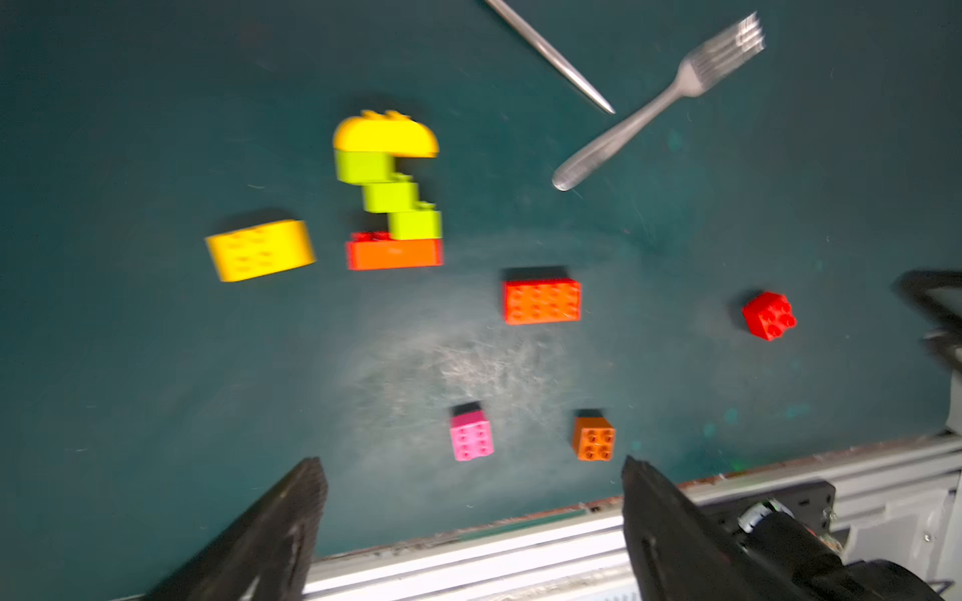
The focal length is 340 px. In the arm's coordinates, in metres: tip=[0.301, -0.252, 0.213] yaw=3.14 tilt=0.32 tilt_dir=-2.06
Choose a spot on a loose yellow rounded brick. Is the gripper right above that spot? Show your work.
Loose yellow rounded brick: at (260, 250)
Going straight down, the gripper lands at: (439, 305)
Offset right in the image ~ -0.130 m
Offset up in the image ~ 0.048 m
Image right, in the arm's axes = (cos(yaw), sin(yaw)) = (cos(3.14), sin(3.14)) = (-1.000, 0.002)
Image up, in the arm's axes = (-sin(yaw), cos(yaw)) = (-0.002, -1.000)
Move = offset right * image right + offset up * image up = -0.130 * (-1.000, 0.002) + 0.048 * (-0.002, -1.000) = (0.130, -0.048) m
Target = tip + move = (0.301, -0.252) + (0.130, -0.048) = (0.431, -0.300) m
Length of the move = sqrt(0.130**2 + (-0.048)**2) = 0.139 m
Lined up (within 0.02 m)? 0.139 >= 0.02, so no
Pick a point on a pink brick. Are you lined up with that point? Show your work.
Pink brick: at (471, 433)
Going straight down, the gripper lands at: (439, 305)
Offset right in the image ~ 0.024 m
Offset up in the image ~ -0.109 m
Image right, in the arm's axes = (cos(yaw), sin(yaw)) = (cos(3.14), sin(3.14)) = (-1.000, 0.002)
Image up, in the arm's axes = (-sin(yaw), cos(yaw)) = (-0.002, -1.000)
Move = offset right * image right + offset up * image up = 0.024 * (-1.000, 0.002) + (-0.109) * (-0.002, -1.000) = (-0.024, 0.109) m
Target = tip + move = (0.301, -0.252) + (-0.024, 0.109) = (0.277, -0.143) m
Length of the move = sqrt((-0.024)**2 + 0.109**2) = 0.112 m
Lined up (within 0.02 m)? 0.112 >= 0.02, so no
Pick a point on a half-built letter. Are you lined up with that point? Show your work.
Half-built letter: at (387, 192)
Going straight down, the gripper lands at: (439, 305)
Offset right in the image ~ -0.036 m
Offset up in the image ~ 0.087 m
Image right, in the arm's axes = (cos(yaw), sin(yaw)) = (cos(3.14), sin(3.14)) = (-1.000, 0.002)
Image up, in the arm's axes = (-sin(yaw), cos(yaw)) = (-0.002, -1.000)
Move = offset right * image right + offset up * image up = -0.036 * (-1.000, 0.002) + 0.087 * (-0.002, -1.000) = (0.036, -0.087) m
Target = tip + move = (0.301, -0.252) + (0.036, -0.087) = (0.337, -0.339) m
Length of the move = sqrt(0.036**2 + (-0.087)**2) = 0.094 m
Lined up (within 0.02 m)? 0.094 >= 0.02, so no
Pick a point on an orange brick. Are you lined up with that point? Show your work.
Orange brick: at (593, 437)
Going straight down, the gripper lands at: (439, 305)
Offset right in the image ~ 0.143 m
Offset up in the image ~ -0.125 m
Image right, in the arm's axes = (cos(yaw), sin(yaw)) = (cos(3.14), sin(3.14)) = (-1.000, 0.002)
Image up, in the arm's axes = (-sin(yaw), cos(yaw)) = (-0.002, -1.000)
Move = offset right * image right + offset up * image up = 0.143 * (-1.000, 0.002) + (-0.125) * (-0.002, -1.000) = (-0.143, 0.125) m
Target = tip + move = (0.301, -0.252) + (-0.143, 0.125) = (0.158, -0.127) m
Length of the move = sqrt((-0.143)**2 + 0.125**2) = 0.190 m
Lined up (within 0.02 m)? 0.190 >= 0.02, so no
